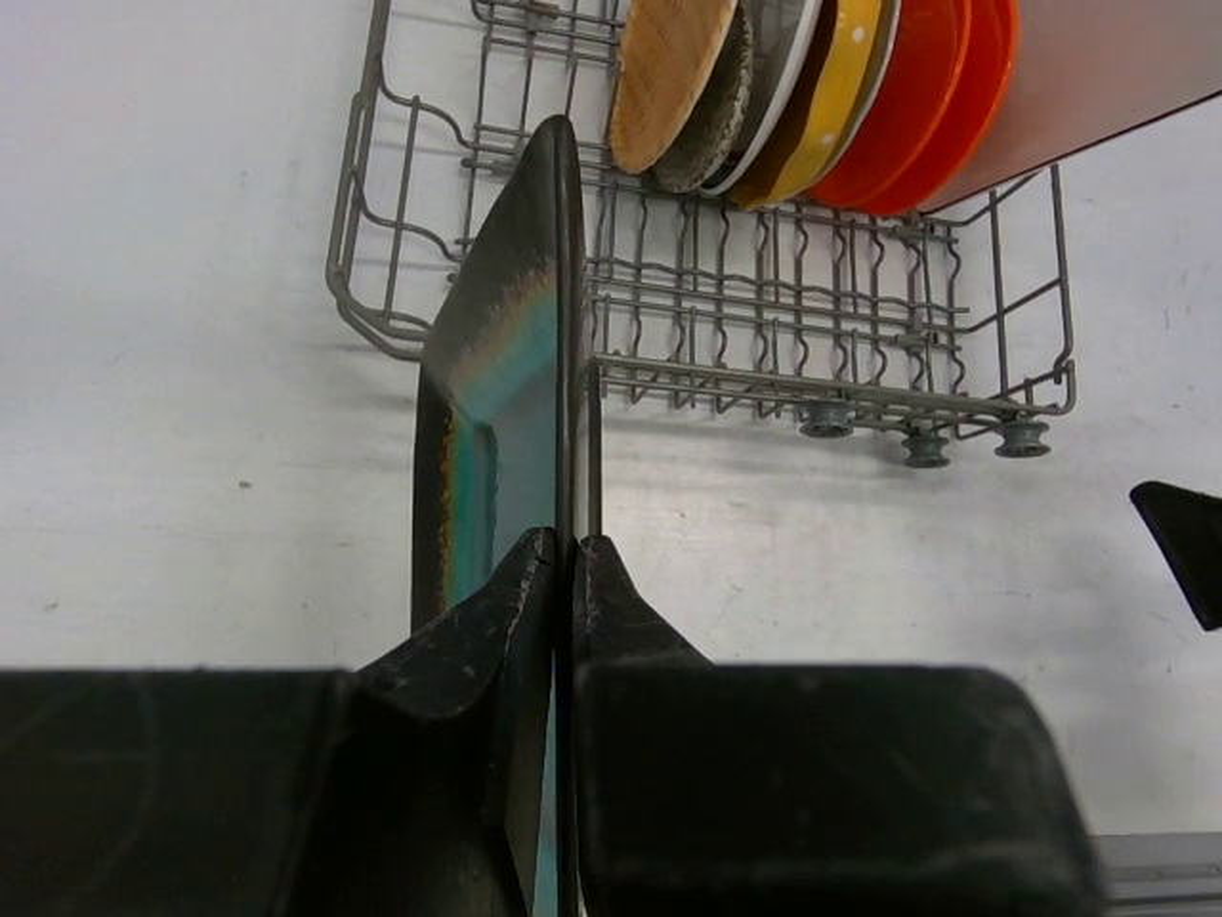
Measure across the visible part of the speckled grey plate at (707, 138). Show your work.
Physical span ~ 9.3 cm
Edges: (675, 192), (753, 41)
Span in the image = sqrt((753 - 675)**2 + (192 - 41)**2) = 170 px
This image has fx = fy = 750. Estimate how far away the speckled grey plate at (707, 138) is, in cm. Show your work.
Depth = focal length * physical span / span in the image = 750 * 9.3 / 170 = 41.0 cm
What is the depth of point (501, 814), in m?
0.07
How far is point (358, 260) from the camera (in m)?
0.48
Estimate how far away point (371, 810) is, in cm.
4.3
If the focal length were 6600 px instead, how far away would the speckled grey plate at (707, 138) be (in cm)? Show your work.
Depth = focal length * physical span / span in the image = 6600 * 9.3 / 170 = 361.1 cm
